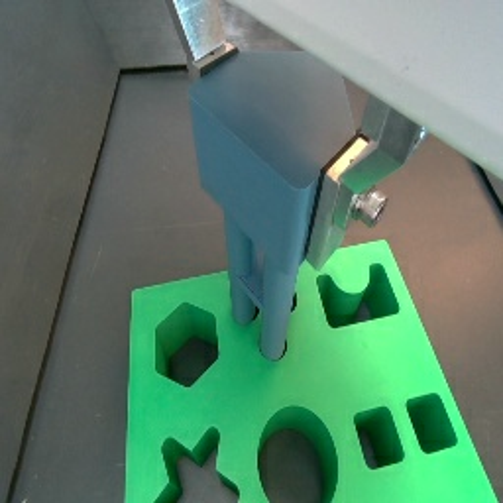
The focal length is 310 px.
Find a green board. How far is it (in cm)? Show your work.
Position in the image: (360, 376)
Edge pixels: (130, 372), (441, 372)
Apparent size = 441 - 130 = 311 px
Actual size ~ 23.1 cm
Depth = focal length * actual size / apparent size = 310 * 23.1 / 311 = 23.0 cm
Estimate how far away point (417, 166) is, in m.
0.40
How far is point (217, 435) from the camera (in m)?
0.22
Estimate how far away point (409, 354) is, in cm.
23.3
